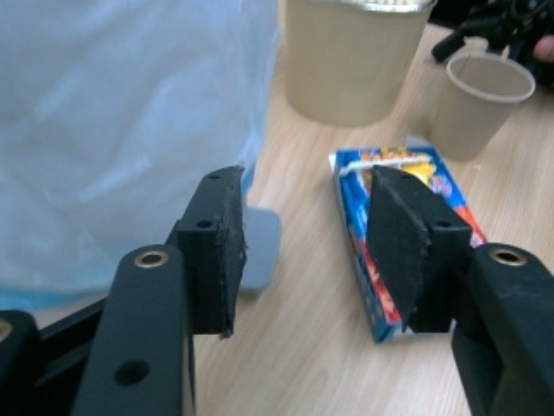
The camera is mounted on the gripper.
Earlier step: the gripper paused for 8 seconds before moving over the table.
(1) The beige container seen at (350, 58) is how far from the camera (millimeters)?
Solution: 343
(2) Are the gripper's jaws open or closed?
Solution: The gripper's jaws are open.
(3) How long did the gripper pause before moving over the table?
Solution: It paused for 8 seconds.
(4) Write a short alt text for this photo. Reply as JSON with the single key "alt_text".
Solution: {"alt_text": "A black robot gripper above a wooden table with a colourful packet, two beige containers and a pale plastic bag."}
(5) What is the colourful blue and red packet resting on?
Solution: The wooden table
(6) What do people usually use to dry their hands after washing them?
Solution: A towel
